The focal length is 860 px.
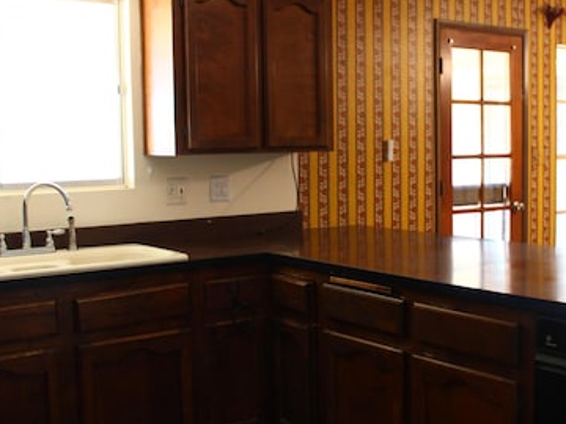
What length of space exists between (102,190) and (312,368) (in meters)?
1.25

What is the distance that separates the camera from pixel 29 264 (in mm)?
3474

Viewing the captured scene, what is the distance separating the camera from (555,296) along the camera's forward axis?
7.83 feet

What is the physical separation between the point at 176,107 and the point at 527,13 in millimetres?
2696

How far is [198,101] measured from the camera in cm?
373

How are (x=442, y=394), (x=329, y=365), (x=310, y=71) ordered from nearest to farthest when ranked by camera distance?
(x=442, y=394), (x=329, y=365), (x=310, y=71)

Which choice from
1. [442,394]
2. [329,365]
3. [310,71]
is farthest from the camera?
[310,71]

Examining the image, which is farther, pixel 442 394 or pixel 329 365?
pixel 329 365

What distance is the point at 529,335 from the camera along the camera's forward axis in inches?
95.9

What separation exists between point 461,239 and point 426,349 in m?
1.05

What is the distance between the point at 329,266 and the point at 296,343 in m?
0.42

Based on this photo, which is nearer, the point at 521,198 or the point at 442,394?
the point at 442,394

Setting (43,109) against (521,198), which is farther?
(521,198)

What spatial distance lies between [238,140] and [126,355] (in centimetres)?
111

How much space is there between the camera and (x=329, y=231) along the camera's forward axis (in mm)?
4229

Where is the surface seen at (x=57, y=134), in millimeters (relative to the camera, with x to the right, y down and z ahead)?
(-970, -335, 3816)

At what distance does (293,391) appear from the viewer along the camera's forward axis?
3.46 m

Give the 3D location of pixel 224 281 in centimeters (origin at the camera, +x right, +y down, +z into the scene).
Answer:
(-23, 28, 344)

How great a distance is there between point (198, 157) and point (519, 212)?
2.32m

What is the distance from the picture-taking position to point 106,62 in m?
3.92

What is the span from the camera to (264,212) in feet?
14.0

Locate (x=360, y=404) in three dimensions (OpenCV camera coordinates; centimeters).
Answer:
(28, 70, 311)

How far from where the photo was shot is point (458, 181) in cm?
507
